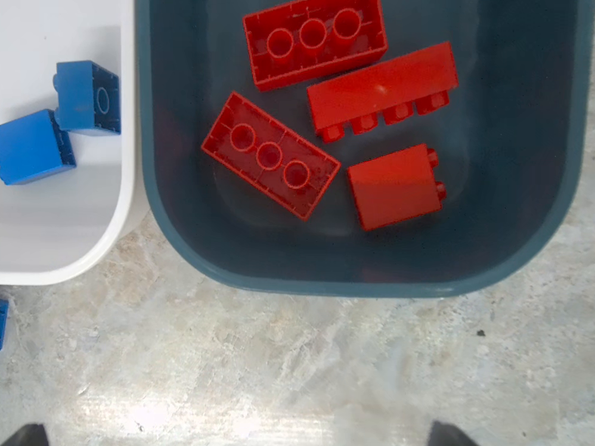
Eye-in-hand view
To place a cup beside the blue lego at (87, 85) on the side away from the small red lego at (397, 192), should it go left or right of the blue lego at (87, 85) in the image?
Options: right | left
left
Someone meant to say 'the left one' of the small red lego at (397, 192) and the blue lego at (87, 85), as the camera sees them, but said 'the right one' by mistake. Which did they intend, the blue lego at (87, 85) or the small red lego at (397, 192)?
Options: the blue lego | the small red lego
the blue lego
